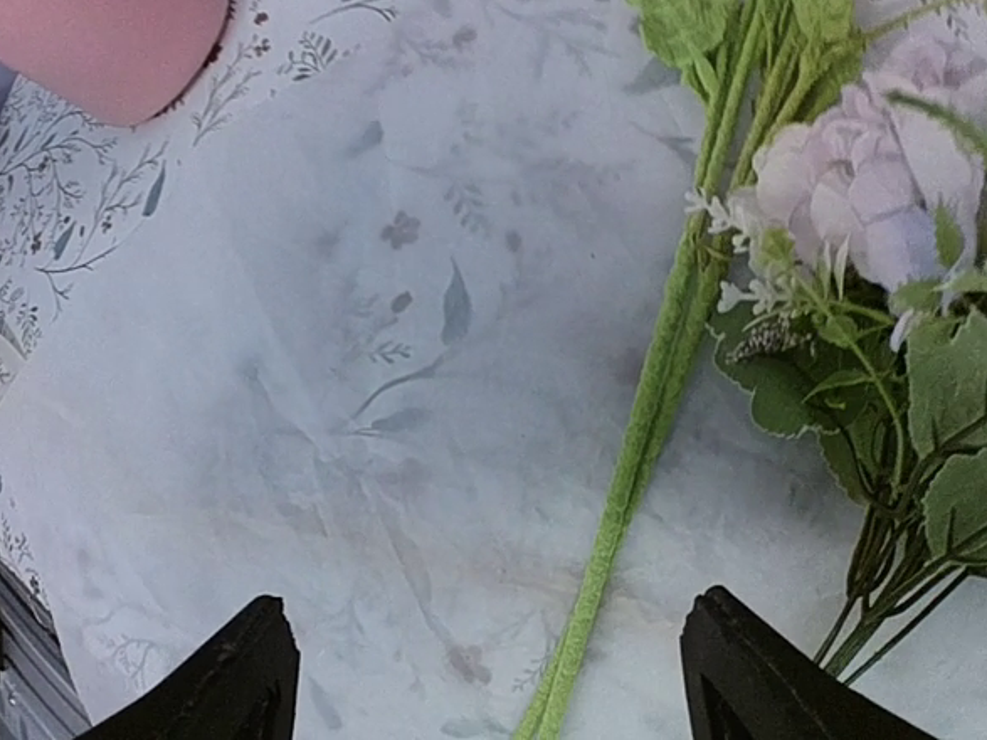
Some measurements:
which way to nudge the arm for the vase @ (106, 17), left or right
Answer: Left
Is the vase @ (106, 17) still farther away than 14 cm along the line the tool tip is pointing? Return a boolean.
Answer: True
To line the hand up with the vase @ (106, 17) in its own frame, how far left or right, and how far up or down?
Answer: 19.4 cm to the left, 14.1 cm up
